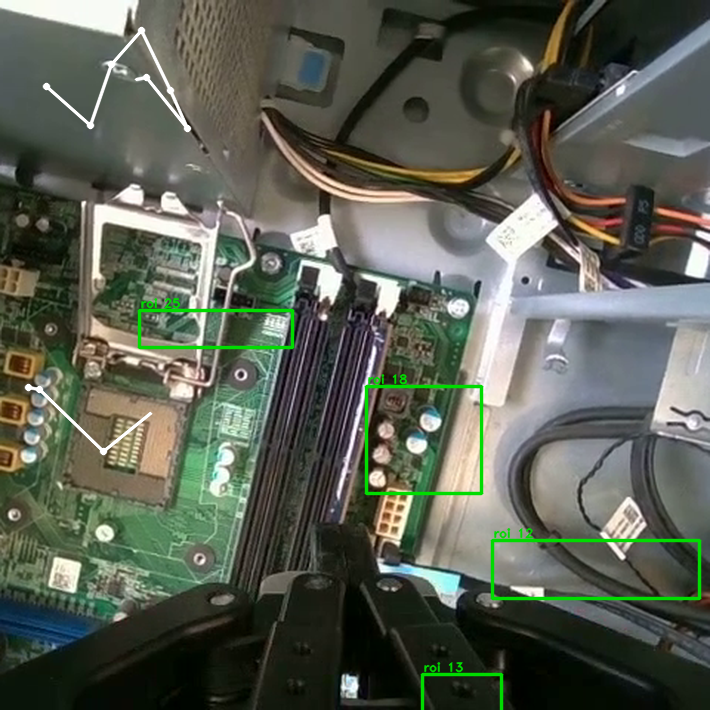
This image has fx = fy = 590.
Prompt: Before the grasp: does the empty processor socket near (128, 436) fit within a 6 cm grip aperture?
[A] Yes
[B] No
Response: A

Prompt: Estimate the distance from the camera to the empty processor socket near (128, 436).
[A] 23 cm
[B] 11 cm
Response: A

